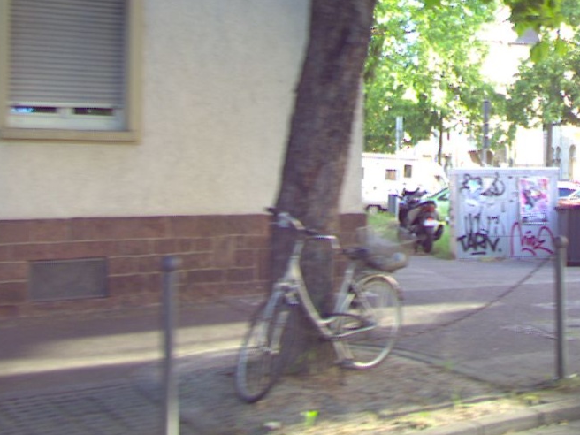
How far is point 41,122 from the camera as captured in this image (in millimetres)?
9279

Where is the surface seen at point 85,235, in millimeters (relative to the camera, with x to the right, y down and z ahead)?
(-2069, 171, 9251)

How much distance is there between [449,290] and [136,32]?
4.69m

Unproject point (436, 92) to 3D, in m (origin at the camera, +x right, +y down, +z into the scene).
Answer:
(7.03, -5.74, 41.30)

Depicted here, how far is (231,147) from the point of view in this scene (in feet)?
32.8

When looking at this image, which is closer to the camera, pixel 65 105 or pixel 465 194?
pixel 65 105

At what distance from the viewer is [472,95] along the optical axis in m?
42.1

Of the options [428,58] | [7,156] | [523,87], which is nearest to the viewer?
[7,156]

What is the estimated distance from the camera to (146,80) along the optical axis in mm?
9582

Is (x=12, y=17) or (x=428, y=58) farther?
(x=428, y=58)

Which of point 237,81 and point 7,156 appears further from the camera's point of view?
point 237,81

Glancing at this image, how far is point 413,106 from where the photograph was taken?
45026 millimetres

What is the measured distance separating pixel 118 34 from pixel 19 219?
2157 millimetres

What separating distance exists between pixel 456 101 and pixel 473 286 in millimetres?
32455

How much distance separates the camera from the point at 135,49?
31.2 ft

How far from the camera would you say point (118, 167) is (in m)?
9.46

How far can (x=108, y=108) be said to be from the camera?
993 cm

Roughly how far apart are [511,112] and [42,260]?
2264cm

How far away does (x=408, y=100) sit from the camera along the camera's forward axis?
42589 millimetres

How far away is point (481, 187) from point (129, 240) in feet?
27.1

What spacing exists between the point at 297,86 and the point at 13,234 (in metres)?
3.92

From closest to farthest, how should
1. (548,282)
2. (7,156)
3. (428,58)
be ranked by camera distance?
1. (7,156)
2. (548,282)
3. (428,58)

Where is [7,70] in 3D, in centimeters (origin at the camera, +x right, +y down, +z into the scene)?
(-278, -142, 896)
